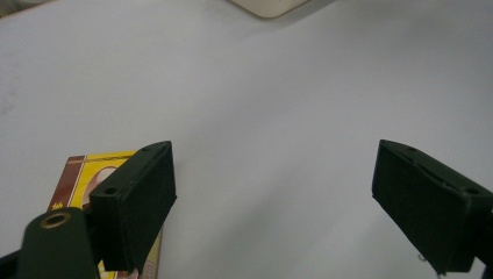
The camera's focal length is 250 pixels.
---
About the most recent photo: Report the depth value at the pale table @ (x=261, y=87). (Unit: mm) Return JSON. {"estimate_mm": 220}
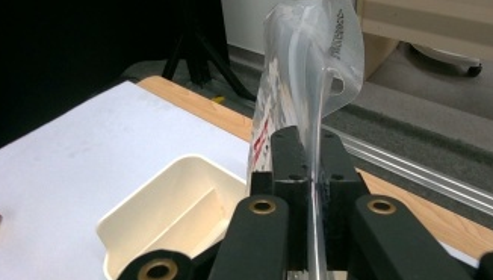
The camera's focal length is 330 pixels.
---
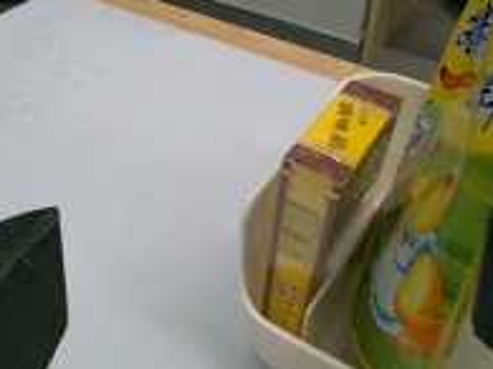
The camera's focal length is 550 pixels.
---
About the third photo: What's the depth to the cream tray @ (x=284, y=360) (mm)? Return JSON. {"estimate_mm": 243}
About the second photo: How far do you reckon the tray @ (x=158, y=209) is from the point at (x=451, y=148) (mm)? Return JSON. {"estimate_mm": 1254}
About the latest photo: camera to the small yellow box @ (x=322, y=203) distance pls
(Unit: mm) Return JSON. {"estimate_mm": 195}
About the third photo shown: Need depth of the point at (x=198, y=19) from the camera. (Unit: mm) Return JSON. {"estimate_mm": 553}
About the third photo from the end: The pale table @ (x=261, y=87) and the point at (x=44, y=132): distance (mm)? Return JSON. {"estimate_mm": 184}
